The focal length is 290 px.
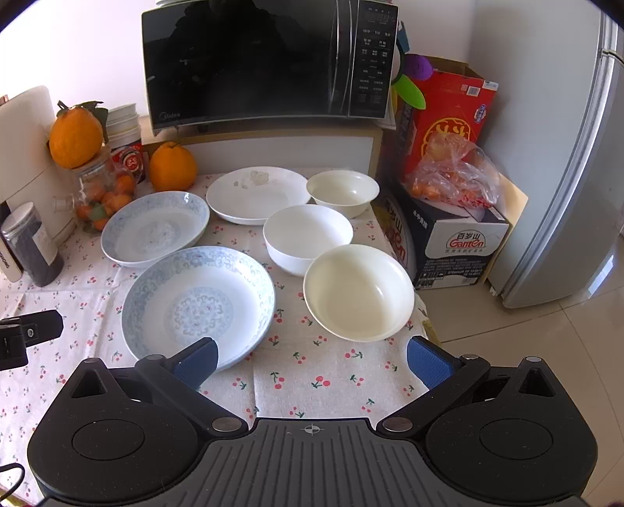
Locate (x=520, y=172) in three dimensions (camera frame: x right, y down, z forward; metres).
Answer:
(0.545, -0.254, 0.596)

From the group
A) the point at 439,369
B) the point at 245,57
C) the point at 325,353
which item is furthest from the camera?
the point at 245,57

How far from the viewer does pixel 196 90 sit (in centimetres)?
41.4

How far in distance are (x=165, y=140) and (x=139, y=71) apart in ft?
1.125

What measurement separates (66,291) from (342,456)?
459 mm

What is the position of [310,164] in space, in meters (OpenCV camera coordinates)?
(-0.006, -0.225, 0.599)

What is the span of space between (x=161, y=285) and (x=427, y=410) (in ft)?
1.143

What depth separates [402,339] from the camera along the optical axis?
12.10 inches

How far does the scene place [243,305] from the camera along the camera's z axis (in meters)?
0.328

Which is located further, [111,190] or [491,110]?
[491,110]

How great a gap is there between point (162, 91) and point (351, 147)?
0.404m

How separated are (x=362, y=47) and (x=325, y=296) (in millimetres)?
432

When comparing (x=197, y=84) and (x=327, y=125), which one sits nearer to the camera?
(x=197, y=84)

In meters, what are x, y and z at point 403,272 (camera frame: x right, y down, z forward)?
(0.099, 0.003, 0.311)

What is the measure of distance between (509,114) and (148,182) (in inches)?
35.51

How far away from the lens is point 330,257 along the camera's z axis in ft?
1.064

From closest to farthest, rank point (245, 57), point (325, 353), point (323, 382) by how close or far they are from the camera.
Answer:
point (323, 382)
point (325, 353)
point (245, 57)

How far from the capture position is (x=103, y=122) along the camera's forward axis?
357mm

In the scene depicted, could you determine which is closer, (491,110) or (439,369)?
(439,369)

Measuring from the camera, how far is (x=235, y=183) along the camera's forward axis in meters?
0.507

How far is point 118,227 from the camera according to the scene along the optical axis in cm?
39.5

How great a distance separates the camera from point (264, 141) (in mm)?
550

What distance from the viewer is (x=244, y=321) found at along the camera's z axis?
1.021ft
